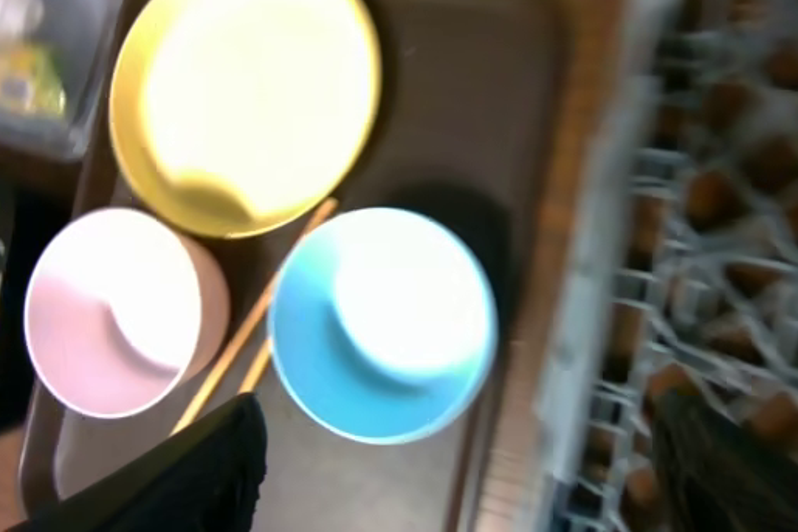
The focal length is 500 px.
1. Give me the side offset to the light blue bowl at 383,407, measured from the fingertips. Measure in m.
left: 0.04
2. Tell me how much farther the gripper must advance to line up with the brown tray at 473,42. Measure in m.
0.26
3. Current distance from fingertips to the cup at 129,297? Measure in m.
0.31
4. What is the remaining forward travel for the fingers to reach the light blue bowl? Measure in m.
0.15
5. Before grasping the brown tray, what lateral and vertical alignment move is needed? Measure in m.
right: 0.01; up: 0.06
